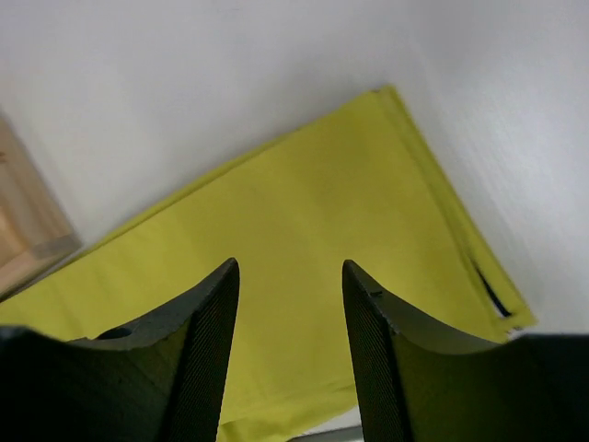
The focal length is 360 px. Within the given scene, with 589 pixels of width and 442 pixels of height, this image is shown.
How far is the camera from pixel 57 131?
0.332 m

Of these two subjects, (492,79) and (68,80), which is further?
(68,80)

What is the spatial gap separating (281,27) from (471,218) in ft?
0.644

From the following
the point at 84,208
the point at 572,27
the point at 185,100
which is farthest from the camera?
the point at 84,208

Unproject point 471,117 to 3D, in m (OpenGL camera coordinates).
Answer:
(0.120, 0.071, -0.245)

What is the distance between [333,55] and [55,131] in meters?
0.265

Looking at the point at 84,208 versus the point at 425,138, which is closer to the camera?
the point at 425,138

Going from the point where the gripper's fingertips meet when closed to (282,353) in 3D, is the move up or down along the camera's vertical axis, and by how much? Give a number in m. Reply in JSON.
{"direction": "down", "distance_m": 0.095}

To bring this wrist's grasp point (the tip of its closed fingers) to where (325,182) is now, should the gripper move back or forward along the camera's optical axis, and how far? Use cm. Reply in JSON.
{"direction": "forward", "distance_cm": 9.7}

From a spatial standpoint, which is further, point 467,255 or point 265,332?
point 265,332

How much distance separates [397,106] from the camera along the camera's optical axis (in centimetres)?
24.5

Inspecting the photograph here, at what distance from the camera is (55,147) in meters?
0.338

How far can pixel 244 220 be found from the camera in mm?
275

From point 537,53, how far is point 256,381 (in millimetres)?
329

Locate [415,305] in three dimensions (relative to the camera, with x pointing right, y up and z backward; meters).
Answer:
(0.085, -0.060, -0.256)

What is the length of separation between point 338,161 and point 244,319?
6.29 inches

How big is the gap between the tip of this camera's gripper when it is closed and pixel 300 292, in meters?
0.142

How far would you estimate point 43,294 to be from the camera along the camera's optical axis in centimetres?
36.0

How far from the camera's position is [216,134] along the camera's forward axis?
294mm

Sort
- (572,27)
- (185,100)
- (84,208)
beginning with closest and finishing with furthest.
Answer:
(572,27) < (185,100) < (84,208)

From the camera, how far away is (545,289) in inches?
10.40

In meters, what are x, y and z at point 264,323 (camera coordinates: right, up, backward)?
(-0.026, -0.087, -0.305)

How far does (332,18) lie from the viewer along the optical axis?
250 mm

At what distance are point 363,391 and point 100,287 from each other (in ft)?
1.043

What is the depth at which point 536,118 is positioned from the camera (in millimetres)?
236

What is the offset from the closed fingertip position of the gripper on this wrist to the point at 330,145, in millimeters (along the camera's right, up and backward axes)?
(26, 67, -90)

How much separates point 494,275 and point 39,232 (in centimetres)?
39.3
